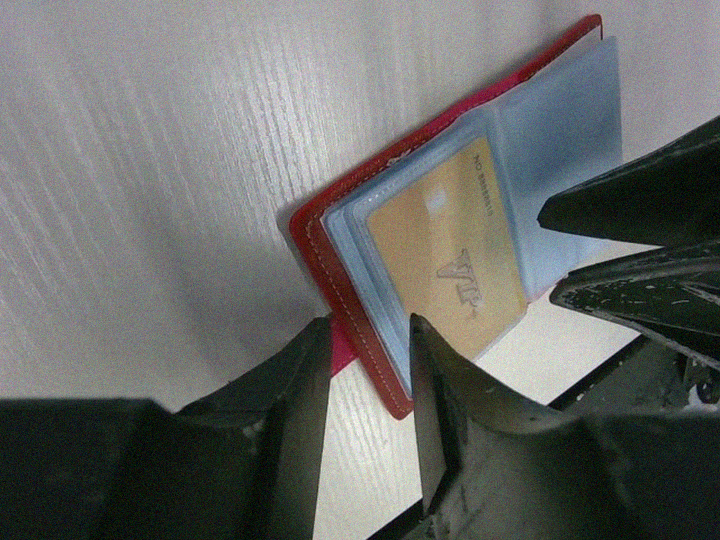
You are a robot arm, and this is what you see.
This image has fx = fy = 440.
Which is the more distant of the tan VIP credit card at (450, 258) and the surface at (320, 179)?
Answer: The tan VIP credit card at (450, 258).
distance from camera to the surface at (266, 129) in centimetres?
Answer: Roughly 12.3cm.
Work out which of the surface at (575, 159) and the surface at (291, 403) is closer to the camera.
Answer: The surface at (291, 403).
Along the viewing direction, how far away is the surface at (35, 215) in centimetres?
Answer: Roughly 10.0cm.
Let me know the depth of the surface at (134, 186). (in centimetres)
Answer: Roughly 10.9cm.
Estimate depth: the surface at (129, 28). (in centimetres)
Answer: Roughly 9.9cm.
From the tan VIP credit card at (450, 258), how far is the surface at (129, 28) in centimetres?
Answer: Roughly 11.8cm.
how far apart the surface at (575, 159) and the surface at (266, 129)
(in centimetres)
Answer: Roughly 13.4cm.
